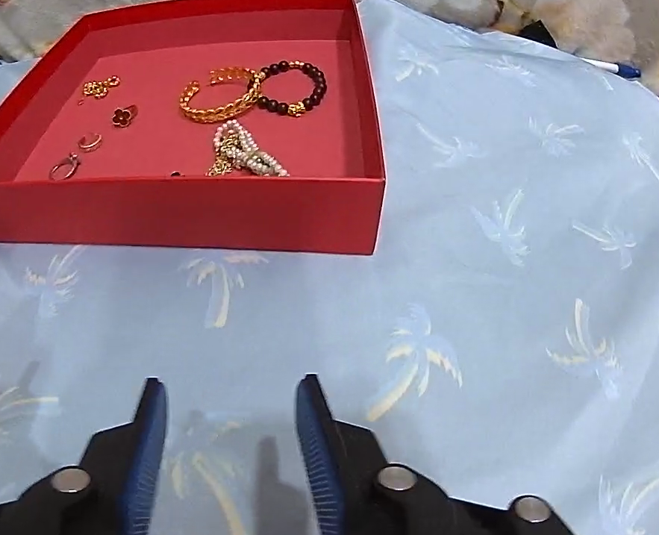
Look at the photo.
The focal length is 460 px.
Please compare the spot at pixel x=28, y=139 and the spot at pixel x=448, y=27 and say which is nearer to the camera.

spot at pixel x=28, y=139

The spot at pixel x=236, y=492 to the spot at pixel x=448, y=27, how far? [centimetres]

42.7

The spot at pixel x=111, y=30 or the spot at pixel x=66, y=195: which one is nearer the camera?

spot at pixel x=66, y=195

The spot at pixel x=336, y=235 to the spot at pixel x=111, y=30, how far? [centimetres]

30.8

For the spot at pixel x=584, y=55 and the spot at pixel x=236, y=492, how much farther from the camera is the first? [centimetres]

26.4

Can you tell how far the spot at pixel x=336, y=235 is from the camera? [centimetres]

21.6

